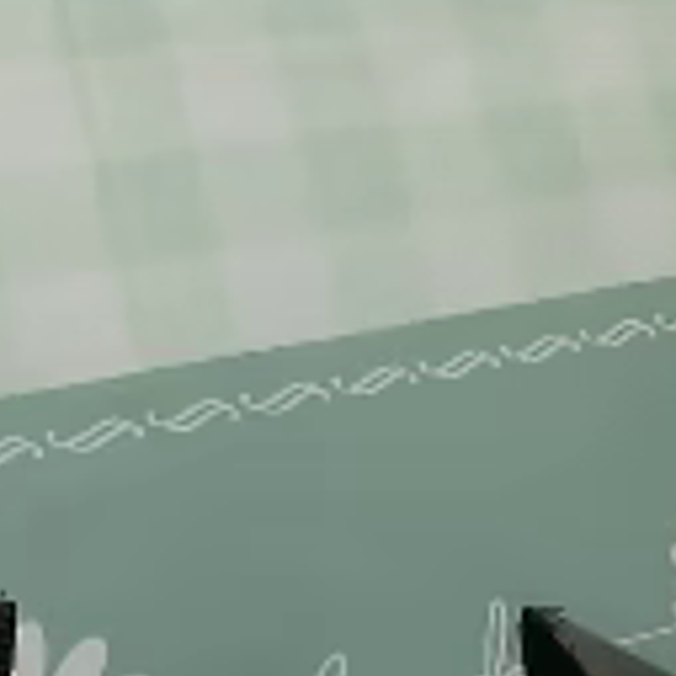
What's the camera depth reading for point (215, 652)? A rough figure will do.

Depth: 42 cm.

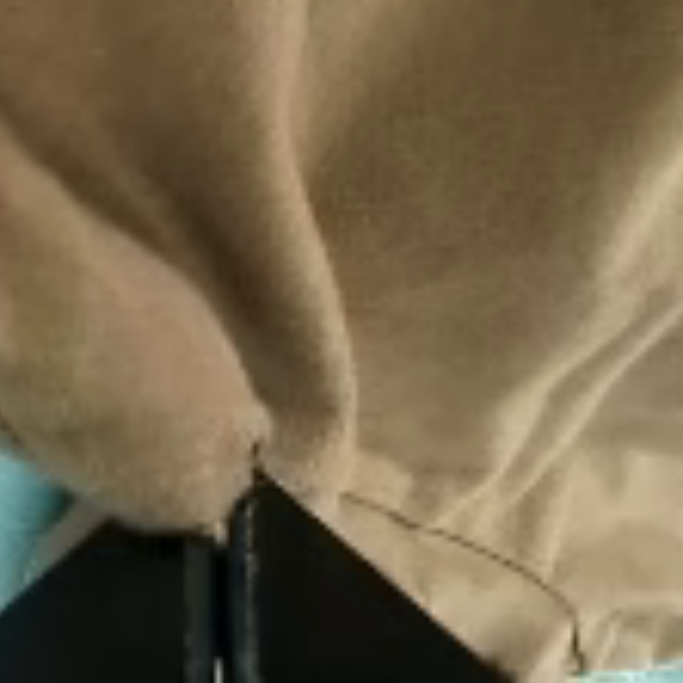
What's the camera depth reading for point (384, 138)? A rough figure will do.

Depth: 19 cm.

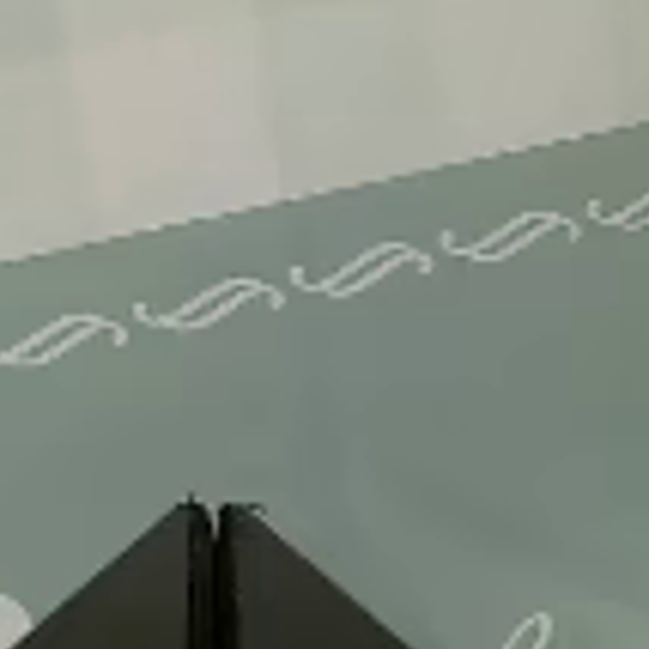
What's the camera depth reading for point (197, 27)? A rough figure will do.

Depth: 30 cm.

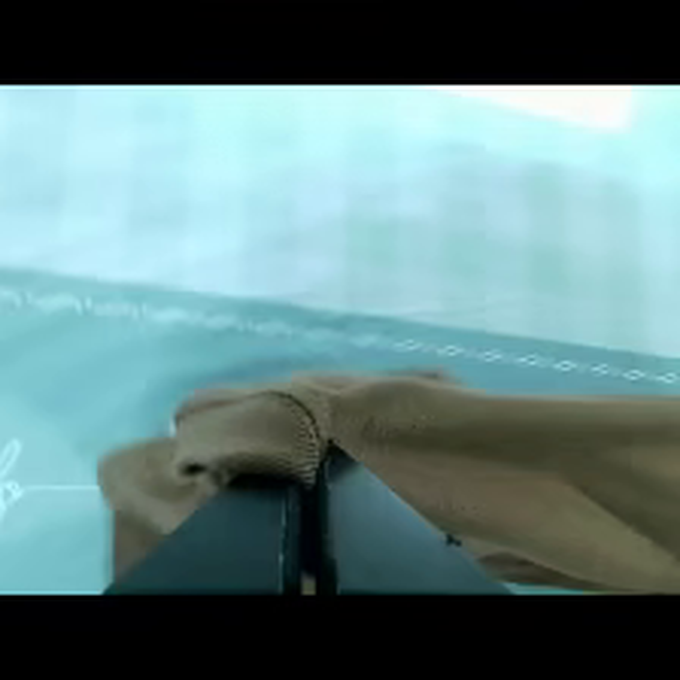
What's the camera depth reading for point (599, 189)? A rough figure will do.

Depth: 64 cm.

